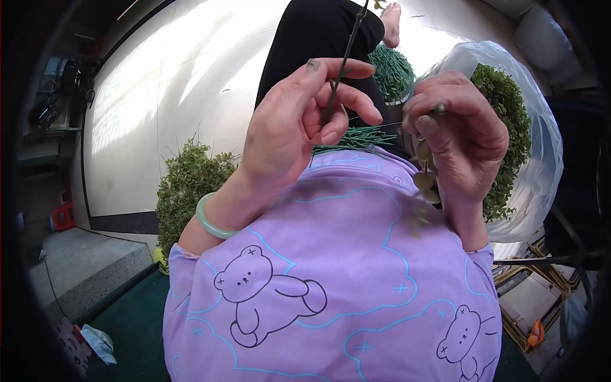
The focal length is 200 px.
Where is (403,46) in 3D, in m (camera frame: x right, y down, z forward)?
(0.394, -0.632, 0.643)

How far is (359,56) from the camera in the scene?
245 millimetres

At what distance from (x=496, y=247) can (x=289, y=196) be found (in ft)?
4.28

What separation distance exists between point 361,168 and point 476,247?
21.9 cm

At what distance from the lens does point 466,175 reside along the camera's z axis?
0.10m

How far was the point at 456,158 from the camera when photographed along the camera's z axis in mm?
101

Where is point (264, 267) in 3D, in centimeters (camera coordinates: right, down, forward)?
(-4.5, 7.1, 15.6)

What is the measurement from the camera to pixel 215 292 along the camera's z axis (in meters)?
0.15

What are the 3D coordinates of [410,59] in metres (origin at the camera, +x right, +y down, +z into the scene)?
(0.376, -0.504, 0.588)

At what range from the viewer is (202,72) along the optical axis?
0.72 meters

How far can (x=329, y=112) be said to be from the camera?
155mm

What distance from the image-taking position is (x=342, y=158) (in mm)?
279

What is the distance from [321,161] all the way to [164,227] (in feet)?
2.71

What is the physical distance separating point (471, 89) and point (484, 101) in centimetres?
1.0

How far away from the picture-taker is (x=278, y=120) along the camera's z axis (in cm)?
11.4

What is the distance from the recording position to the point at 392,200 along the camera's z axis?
21.7 cm
